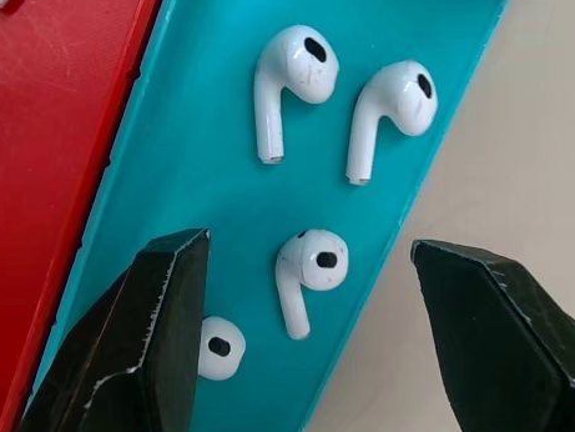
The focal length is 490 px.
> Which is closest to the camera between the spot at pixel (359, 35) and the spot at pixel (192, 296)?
the spot at pixel (192, 296)
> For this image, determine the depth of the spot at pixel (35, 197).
10.8 cm
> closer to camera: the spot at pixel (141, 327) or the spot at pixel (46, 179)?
the spot at pixel (141, 327)
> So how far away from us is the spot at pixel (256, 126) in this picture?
11.5 cm
